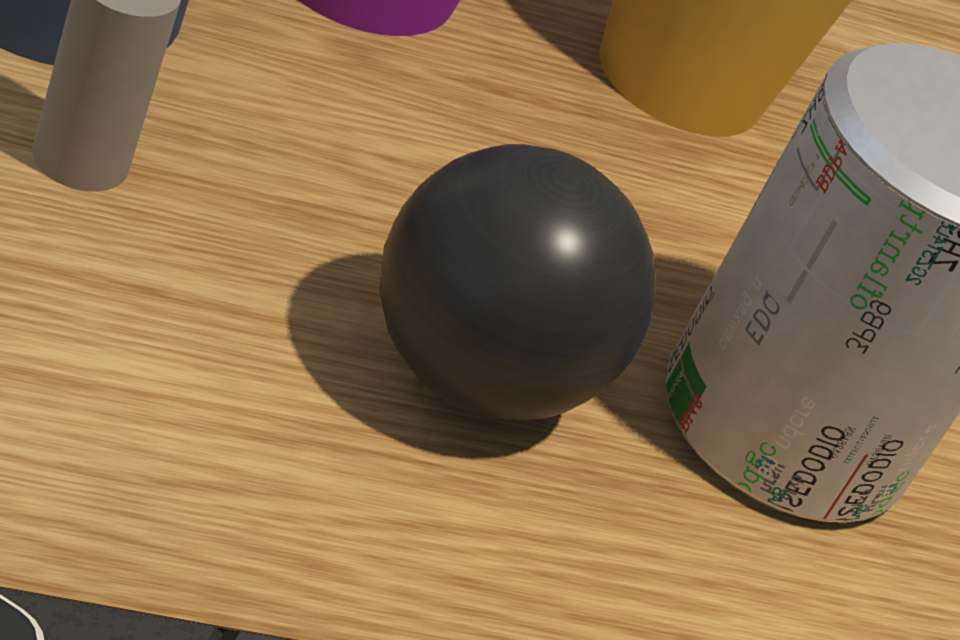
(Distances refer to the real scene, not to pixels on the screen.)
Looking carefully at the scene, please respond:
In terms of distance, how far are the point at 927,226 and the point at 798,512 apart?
0.097 meters

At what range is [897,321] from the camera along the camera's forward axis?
519 mm

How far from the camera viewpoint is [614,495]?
551 mm

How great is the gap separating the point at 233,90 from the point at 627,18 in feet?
0.441

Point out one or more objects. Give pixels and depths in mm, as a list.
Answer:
- ball (517, 282): 509 mm

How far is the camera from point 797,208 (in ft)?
1.727

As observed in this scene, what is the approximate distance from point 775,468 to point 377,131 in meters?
0.162

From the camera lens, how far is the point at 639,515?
0.549 meters

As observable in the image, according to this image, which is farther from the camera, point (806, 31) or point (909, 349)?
point (806, 31)

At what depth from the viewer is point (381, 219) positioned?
60.2 centimetres

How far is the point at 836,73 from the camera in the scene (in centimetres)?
52.7

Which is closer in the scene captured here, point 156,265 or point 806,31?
point 156,265

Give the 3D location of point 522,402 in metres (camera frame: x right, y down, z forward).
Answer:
(0.010, 0.020, 0.526)

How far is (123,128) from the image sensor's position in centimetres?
55.7

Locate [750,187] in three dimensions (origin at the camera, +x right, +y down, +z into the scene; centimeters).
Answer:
(8.6, -4.2, 67.8)

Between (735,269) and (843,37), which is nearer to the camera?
(735,269)

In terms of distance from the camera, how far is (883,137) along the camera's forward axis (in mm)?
508

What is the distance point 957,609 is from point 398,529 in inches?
6.13
